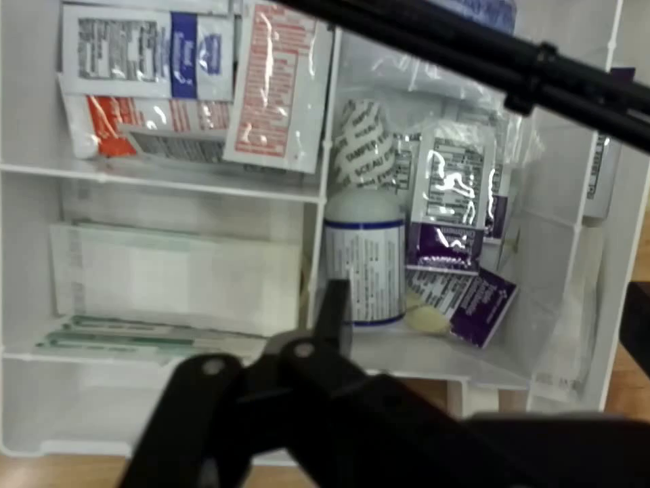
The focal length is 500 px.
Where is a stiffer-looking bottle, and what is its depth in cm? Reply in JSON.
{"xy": [363, 271], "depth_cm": 20.1}
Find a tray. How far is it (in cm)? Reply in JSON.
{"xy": [27, 271], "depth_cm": 19.4}
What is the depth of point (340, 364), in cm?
10.8
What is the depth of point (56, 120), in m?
0.198
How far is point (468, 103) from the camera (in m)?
0.214
